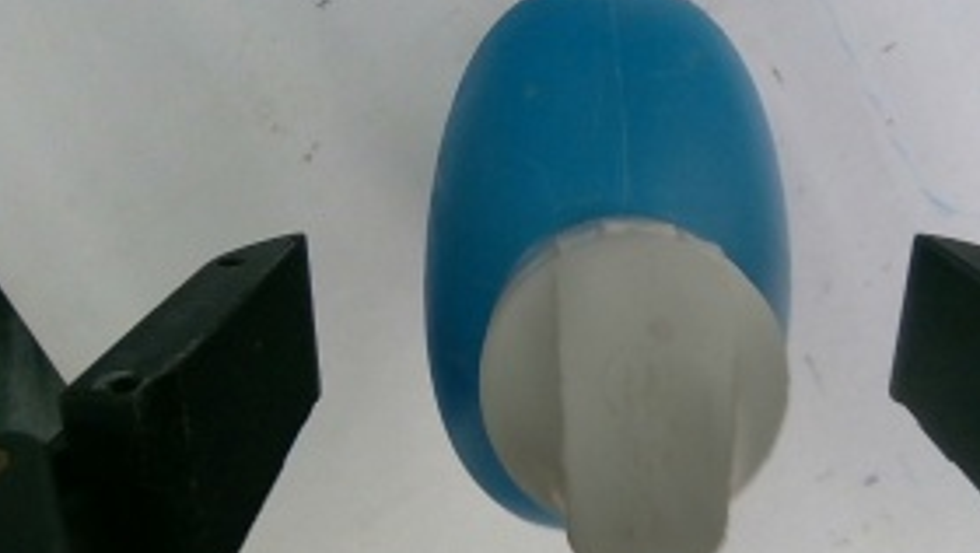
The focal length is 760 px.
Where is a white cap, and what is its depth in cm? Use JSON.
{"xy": [635, 351], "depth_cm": 7.2}
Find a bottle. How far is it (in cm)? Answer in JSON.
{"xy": [610, 225], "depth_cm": 6.8}
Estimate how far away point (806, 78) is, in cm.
26.0
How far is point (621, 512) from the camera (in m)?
0.071
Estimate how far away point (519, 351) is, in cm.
7.9
